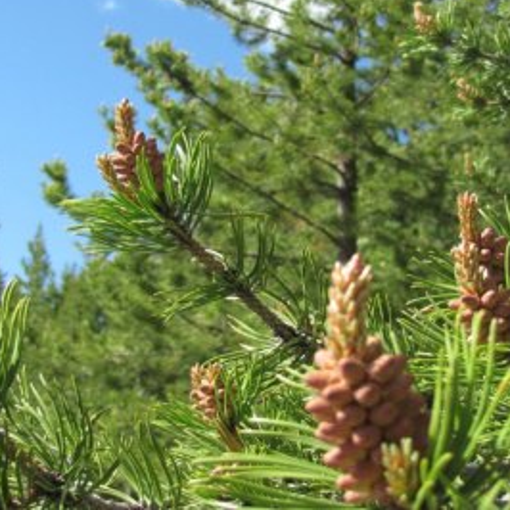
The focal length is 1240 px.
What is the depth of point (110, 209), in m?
0.514
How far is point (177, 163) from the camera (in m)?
0.524
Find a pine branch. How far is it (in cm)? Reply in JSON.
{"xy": [236, 284], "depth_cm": 54.0}
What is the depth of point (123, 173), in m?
0.507
